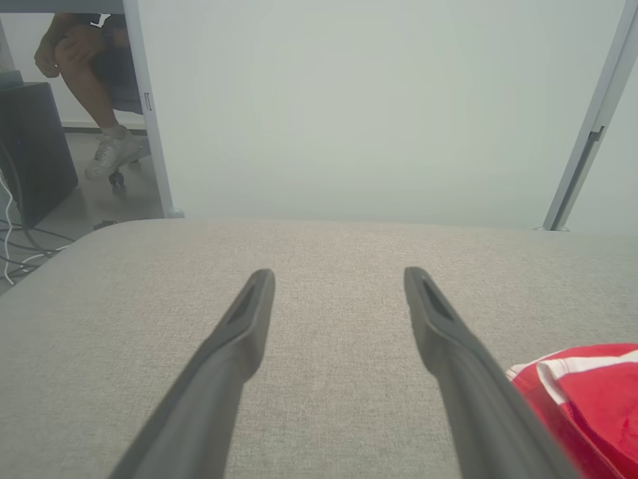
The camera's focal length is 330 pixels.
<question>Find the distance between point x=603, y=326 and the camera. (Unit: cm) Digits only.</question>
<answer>28.8</answer>
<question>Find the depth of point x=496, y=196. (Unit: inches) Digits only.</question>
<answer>31.1</answer>
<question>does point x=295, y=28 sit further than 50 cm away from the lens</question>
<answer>Yes.</answer>
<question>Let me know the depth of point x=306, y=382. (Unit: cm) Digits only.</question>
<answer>24.3</answer>
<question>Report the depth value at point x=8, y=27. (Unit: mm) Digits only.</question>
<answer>2284</answer>
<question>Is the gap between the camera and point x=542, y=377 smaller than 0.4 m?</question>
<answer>Yes.</answer>
